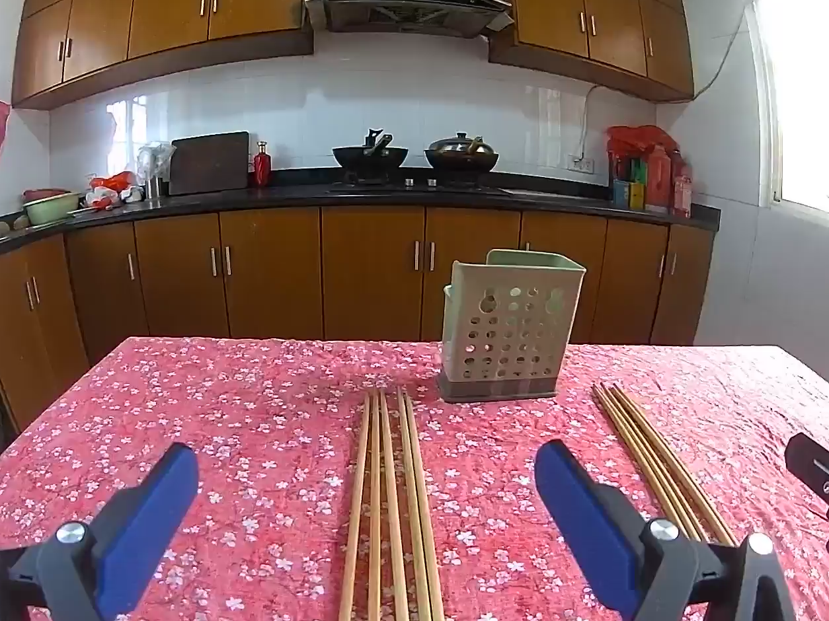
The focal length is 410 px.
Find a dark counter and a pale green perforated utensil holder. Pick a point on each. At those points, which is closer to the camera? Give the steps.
Dark counter: pixel (371, 201), depth ~ 139.2 cm
Pale green perforated utensil holder: pixel (510, 326), depth ~ 36.8 cm
Depths: 36.8 < 139.2
Answer: pale green perforated utensil holder
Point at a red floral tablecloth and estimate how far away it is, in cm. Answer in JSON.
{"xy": [238, 432], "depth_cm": 34.7}
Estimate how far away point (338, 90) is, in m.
1.72
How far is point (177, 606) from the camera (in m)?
0.18
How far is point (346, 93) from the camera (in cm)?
172.0
